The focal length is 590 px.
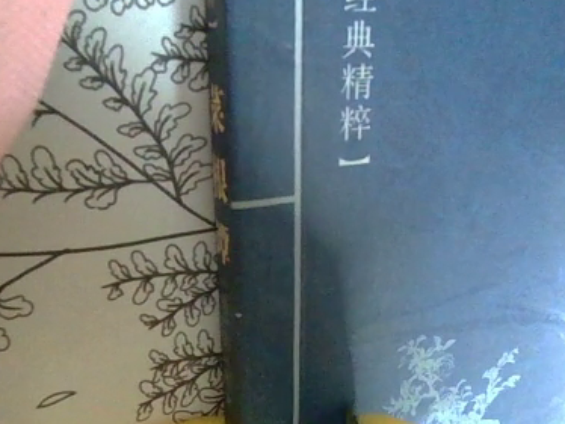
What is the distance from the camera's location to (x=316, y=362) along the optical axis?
0.279 feet

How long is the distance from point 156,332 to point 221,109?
0.03 metres

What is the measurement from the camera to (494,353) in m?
0.10

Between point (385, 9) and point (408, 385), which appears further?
point (408, 385)

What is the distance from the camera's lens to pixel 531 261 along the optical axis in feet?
0.31

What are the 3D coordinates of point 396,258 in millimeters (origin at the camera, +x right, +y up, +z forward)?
(16, -7, 85)

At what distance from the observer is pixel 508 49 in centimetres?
8.1

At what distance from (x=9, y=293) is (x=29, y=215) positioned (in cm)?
1.0

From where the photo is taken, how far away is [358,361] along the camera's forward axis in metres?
0.09

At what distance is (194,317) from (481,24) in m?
0.06

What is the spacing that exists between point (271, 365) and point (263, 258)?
1.6 centimetres

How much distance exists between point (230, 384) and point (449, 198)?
0.137ft

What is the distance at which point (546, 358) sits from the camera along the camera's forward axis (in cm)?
10.3

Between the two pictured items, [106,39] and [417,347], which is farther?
[417,347]

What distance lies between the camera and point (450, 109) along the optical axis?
0.08 m

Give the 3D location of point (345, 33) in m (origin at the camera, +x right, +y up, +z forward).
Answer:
(0.008, 0.022, 0.072)

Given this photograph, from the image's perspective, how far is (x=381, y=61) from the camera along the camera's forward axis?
7.5 centimetres

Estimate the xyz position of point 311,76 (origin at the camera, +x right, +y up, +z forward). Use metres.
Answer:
(0.004, 0.017, 0.072)

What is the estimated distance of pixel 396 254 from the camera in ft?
0.28
